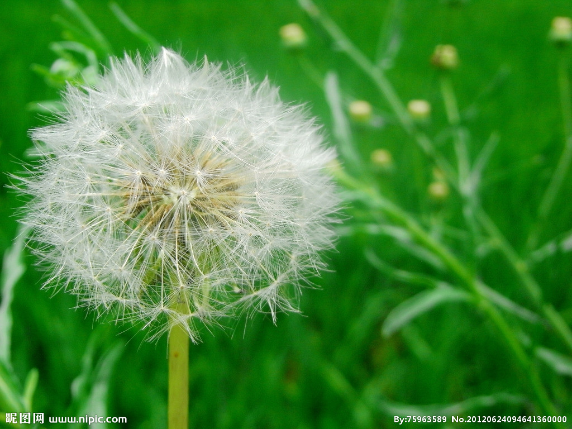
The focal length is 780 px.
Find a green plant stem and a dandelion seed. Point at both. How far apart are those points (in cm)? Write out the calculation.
Green plant stem: at (462, 279), depth: about 15.3 cm
Dandelion seed: at (180, 195), depth: about 11.8 cm
Gap in the image plane: about 5.3 cm
Depth gap = 15.3 - 11.8 = 3.5 cm
Straight-line distance = sqrt(gap in the image plane^2 + depth gap^2) = sqrt(5.3^2 + 3.5^2) = 6.4 cm
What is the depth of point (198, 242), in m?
0.117
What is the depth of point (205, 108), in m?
0.125
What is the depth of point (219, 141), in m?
0.123
